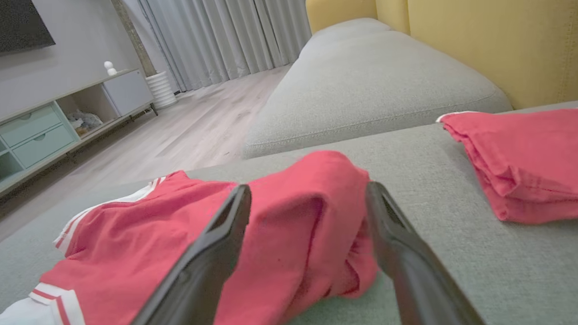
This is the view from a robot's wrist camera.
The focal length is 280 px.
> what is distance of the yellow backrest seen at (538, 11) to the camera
Close to 42.2 cm.
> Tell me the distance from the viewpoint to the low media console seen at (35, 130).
I'd estimate 185.7 cm.
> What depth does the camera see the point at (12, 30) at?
About 204.8 cm from the camera.
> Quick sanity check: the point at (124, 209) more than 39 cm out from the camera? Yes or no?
no
